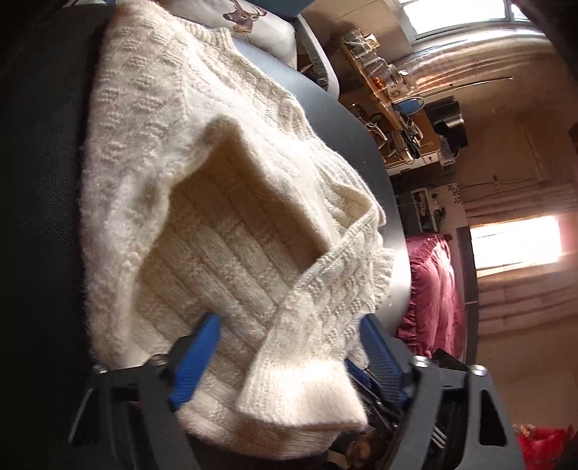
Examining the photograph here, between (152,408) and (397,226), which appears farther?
(397,226)

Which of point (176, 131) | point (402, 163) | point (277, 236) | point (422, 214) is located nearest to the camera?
point (176, 131)

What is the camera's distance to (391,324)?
0.414 metres

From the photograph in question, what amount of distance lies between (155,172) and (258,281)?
0.084 meters

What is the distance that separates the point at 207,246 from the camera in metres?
0.114

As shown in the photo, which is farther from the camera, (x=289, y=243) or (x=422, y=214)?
(x=422, y=214)

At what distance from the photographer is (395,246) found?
500mm

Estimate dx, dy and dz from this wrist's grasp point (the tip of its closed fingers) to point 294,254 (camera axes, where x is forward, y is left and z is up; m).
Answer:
(0.018, -0.005, 0.033)

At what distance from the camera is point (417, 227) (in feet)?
7.481

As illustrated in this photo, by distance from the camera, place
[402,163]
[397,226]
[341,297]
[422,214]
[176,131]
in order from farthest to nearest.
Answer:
1. [422,214]
2. [402,163]
3. [397,226]
4. [341,297]
5. [176,131]

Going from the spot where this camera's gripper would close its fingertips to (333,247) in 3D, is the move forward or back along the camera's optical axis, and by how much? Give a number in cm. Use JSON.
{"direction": "forward", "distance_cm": 2.9}

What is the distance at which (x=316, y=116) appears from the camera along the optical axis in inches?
13.08

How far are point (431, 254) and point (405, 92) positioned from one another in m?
1.025

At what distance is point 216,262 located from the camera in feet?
0.383

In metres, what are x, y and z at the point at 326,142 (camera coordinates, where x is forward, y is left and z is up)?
(0.335, -0.063, 0.183)

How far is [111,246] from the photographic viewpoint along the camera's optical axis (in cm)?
7.2

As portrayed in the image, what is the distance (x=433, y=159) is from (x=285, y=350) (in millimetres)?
2373

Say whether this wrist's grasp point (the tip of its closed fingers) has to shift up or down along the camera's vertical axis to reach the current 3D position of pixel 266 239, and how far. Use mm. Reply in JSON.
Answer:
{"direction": "up", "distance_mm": 43}

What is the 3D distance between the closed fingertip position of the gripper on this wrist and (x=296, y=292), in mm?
13

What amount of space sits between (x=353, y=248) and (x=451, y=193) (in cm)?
281.6

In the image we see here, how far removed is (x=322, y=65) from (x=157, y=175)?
26.09 inches

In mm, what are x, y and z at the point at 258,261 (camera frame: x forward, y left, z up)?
(132, 18, -5)

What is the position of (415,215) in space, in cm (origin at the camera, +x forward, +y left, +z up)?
(227.4, -149.1, 43.6)

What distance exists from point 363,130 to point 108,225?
2.020 feet

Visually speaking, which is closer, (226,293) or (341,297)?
(226,293)

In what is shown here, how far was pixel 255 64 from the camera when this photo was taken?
0.238 meters

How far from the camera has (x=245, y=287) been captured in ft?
0.414
